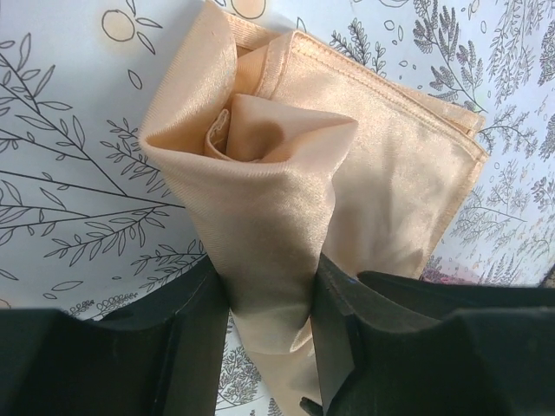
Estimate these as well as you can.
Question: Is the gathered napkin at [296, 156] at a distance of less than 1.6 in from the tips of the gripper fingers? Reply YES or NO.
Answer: NO

